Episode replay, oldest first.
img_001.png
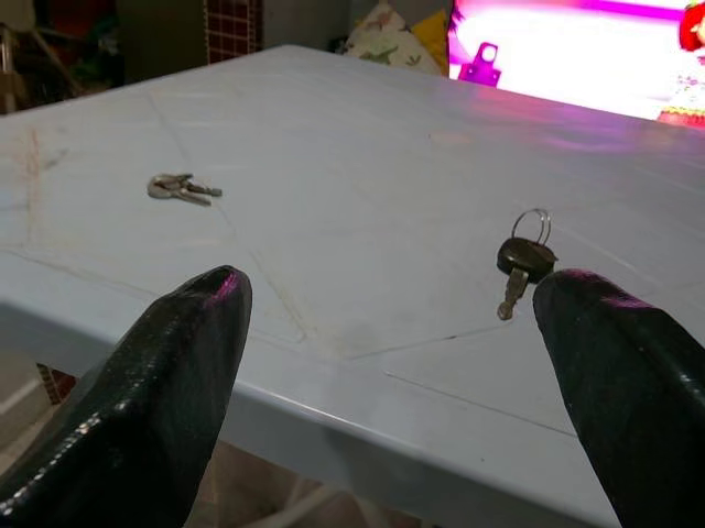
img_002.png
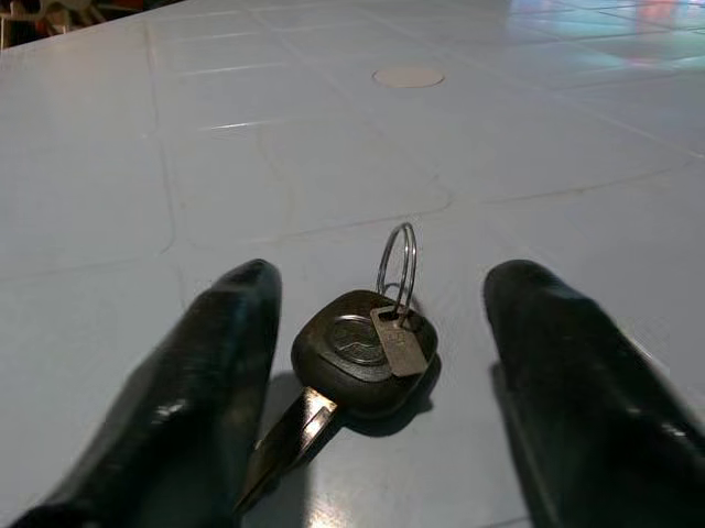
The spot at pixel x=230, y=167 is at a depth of 21.1 cm.
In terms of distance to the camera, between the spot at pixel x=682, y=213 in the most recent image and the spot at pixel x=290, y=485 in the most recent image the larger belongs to the spot at pixel x=682, y=213 in the most recent image.
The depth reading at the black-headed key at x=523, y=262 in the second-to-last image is 28.8 cm.
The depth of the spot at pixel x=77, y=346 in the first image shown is 21.9 cm.
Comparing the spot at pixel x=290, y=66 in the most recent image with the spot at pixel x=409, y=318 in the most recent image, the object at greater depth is the spot at pixel x=290, y=66 in the most recent image.
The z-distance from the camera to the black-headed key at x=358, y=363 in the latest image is 10.9 cm.
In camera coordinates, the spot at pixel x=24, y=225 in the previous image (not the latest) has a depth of 27.0 cm.
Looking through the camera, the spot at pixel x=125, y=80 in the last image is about 33.5 cm away.
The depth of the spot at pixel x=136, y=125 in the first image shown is 42.7 cm.
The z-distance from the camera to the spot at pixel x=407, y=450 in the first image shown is 17.8 cm.
